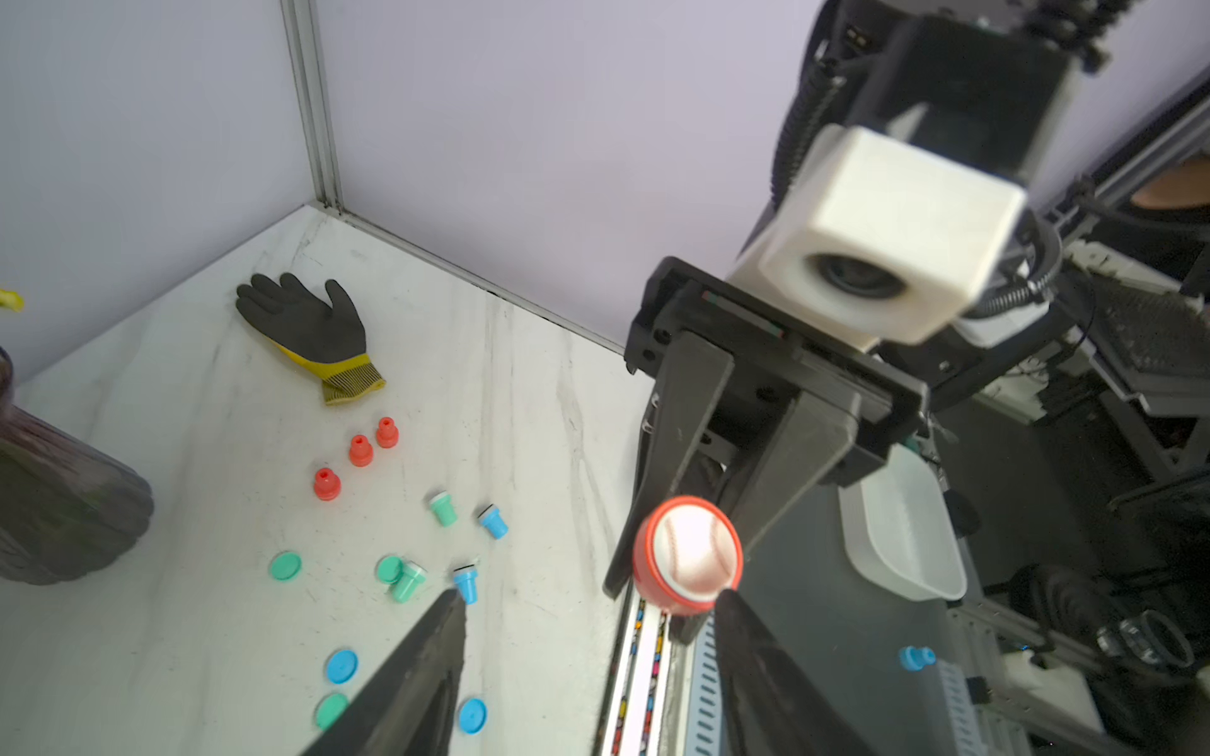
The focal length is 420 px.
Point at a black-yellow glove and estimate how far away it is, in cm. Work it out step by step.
Location: (317, 332)
Opposite edges: (270, 278), (375, 388)
Apparent span = √((375 − 270)² + (388 − 278)²) = 152 px
Real span ≈ 22.4 cm
Depth = focal length × real span / apparent span = 420 × 22.4 / 152 = 61.9 cm
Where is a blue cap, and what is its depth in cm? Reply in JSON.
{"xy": [472, 715], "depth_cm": 41.6}
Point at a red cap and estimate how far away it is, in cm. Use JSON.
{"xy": [325, 479], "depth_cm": 46.8}
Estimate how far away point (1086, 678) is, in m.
0.667
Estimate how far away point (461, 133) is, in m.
0.663
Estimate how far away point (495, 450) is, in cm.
59.1
